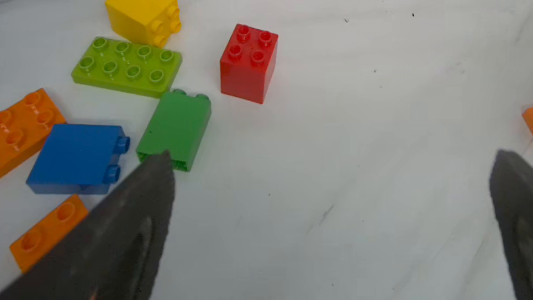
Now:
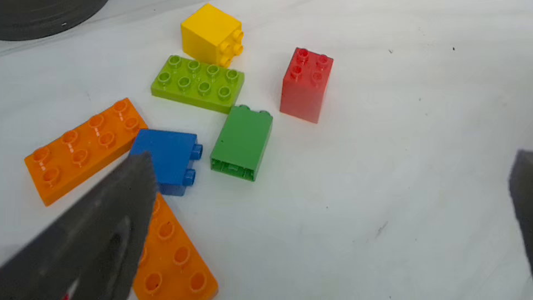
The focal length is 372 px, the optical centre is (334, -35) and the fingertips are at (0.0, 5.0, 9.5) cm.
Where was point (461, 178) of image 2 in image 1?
[414, 152]
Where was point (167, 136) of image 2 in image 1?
[87, 130]
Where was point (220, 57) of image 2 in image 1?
[152, 36]
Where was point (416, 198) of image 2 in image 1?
[366, 177]
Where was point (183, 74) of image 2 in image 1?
[109, 58]
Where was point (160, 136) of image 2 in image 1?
[78, 131]
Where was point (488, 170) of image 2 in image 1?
[442, 143]
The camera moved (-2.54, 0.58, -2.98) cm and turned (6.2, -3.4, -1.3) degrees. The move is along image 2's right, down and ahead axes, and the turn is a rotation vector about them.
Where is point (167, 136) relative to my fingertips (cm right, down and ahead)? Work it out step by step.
Same point in image 1: (87, 130)
Lens distortion: small
With the camera's turn undone = (87, 130) rotated by (-6.2, 3.4, 1.3) degrees = (101, 168)
Disparity in x = 101 - 167 = -66 px
Pixels from centre = 101 - 334 = -233 px
Depth = (focal length · move right - pixels from centre · move ahead) / disparity = (372 · (-2.54) - (-233) · (-2.98)) / (-66) = (-944.88 - 694.34) / (-66) = -1639.22 / (-66) = 24.8 cm
Right of the camera ≈ -11.1 cm
Down from the camera ≈ 10.7 cm
From the fingertips = (right, down, depth) - fingertips = (-11.1, 10.7, 24.8) - (0.0, 5.0, 9.5) = (-11.1, 5.7, 15.3) cm
Between the fingers? no
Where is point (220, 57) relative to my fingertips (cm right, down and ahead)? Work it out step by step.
Same point in image 1: (152, 36)
Lens distortion: small
With the camera's turn undone = (152, 36) rotated by (-6.2, 3.4, 1.3) degrees = (172, 72)
Disparity in x = 172 - 220 = -48 px
Pixels from centre = 172 - 334 = -162 px
Depth = (focal length · move right - pixels from centre · move ahead) / disparity = (372 · (-2.54) - (-162) · (-2.98)) / (-48) = (-944.88 - 482.76) / (-48) = -1427.64 / (-48) = 29.7 cm
Right of the camera ≈ -9.1 cm
Down from the camera ≈ 6.9 cm
From the fingertips = (right, down, depth) - fingertips = (-9.1, 6.9, 29.7) - (0.0, 5.0, 9.5) = (-9.1, 1.9, 20.2) cm
Between the fingers? no
